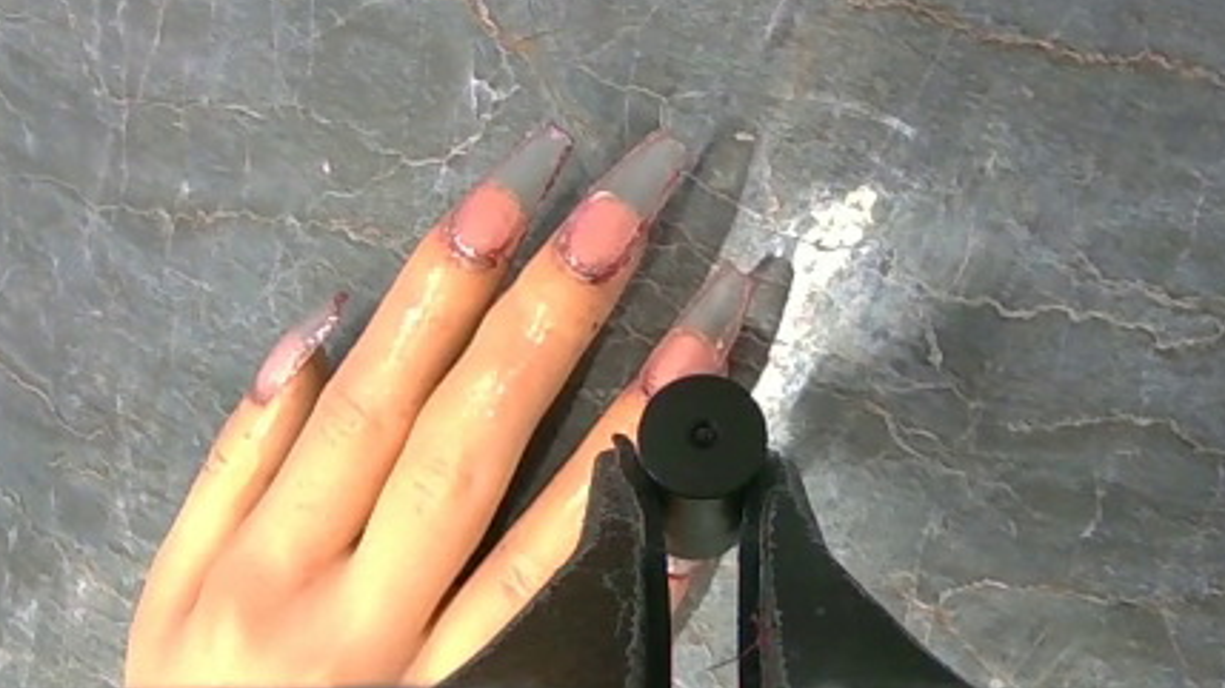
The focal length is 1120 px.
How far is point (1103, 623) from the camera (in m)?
0.157
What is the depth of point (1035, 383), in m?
0.156
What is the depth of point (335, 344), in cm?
20.9
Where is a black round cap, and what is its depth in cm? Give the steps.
Pixel: (701, 438)
Opposite edges: (638, 436), (766, 436)
Size in pixels = 766 - 638 = 128 px
True size: about 1.5 cm
Distance = focal length * true size / size in pixels = 1120 * 1.5 / 128 = 13.1 cm
